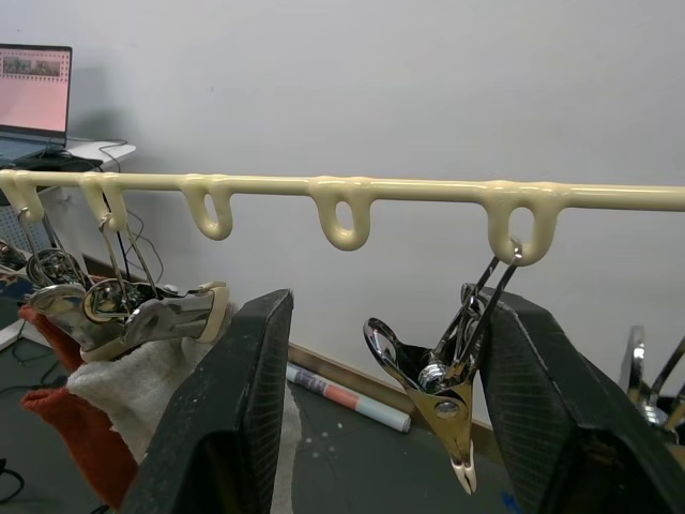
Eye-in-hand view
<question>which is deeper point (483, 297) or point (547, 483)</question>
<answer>Point (483, 297).</answer>
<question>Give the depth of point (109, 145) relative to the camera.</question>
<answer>1.030 m.</answer>
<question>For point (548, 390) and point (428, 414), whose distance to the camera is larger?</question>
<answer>Point (428, 414).</answer>
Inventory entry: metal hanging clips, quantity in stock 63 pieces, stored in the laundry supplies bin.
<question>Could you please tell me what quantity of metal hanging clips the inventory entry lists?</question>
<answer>The inventory entry lists 63 pieces.</answer>
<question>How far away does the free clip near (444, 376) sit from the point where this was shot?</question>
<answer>0.095 m.</answer>
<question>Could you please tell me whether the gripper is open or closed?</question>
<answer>Open</answer>
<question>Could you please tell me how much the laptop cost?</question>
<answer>I'm afraid I can't tell the laptop's price from a photo.</answer>
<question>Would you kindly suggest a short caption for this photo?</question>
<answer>Gripper near clips on a cream rail</answer>
